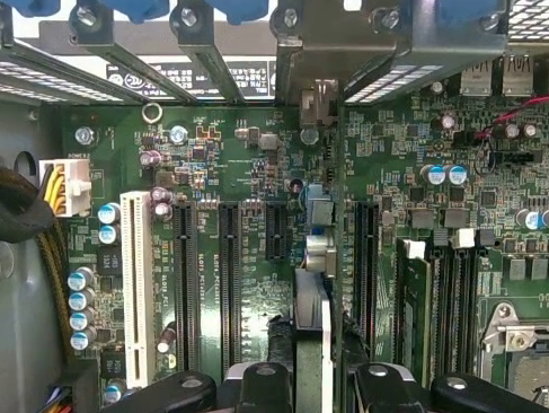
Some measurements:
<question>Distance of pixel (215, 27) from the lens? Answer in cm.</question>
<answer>About 8.9 cm.</answer>
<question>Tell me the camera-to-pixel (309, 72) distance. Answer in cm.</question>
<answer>About 11.7 cm.</answer>
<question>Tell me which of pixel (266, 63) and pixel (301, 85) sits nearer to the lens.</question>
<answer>Pixel (301, 85).</answer>
